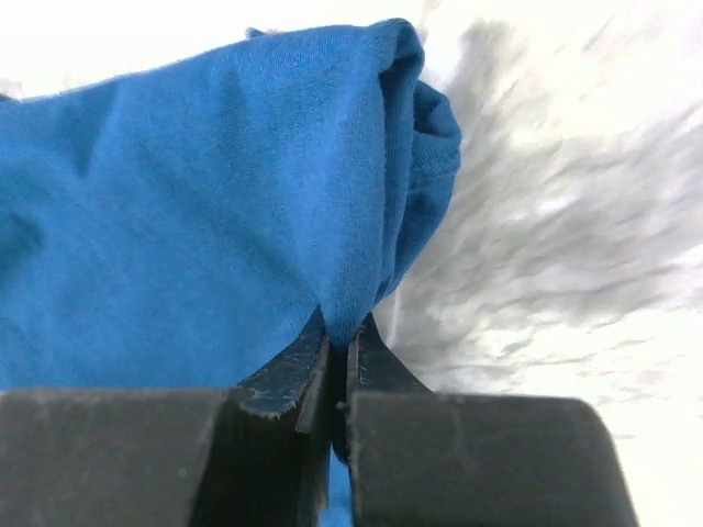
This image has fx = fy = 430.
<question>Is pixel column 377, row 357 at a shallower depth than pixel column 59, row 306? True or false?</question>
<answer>True</answer>
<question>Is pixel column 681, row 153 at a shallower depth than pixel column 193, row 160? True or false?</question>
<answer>True</answer>
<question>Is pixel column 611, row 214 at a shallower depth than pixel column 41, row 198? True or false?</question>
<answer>True</answer>
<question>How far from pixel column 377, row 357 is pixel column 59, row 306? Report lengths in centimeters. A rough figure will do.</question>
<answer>19 centimetres</answer>
